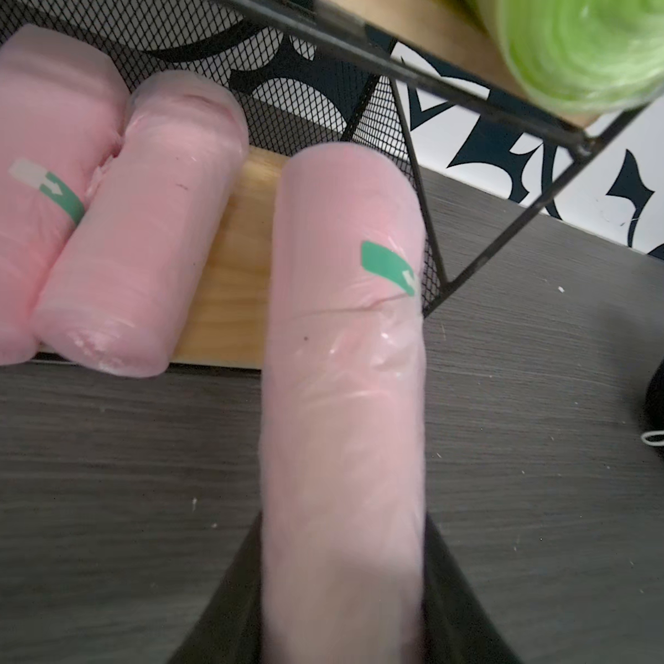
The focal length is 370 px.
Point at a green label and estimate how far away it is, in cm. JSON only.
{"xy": [383, 261], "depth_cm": 8.8}
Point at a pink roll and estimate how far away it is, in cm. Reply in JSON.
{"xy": [121, 286], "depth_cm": 13.1}
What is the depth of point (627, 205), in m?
0.493
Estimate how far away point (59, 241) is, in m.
0.141
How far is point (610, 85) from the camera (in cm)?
6.7
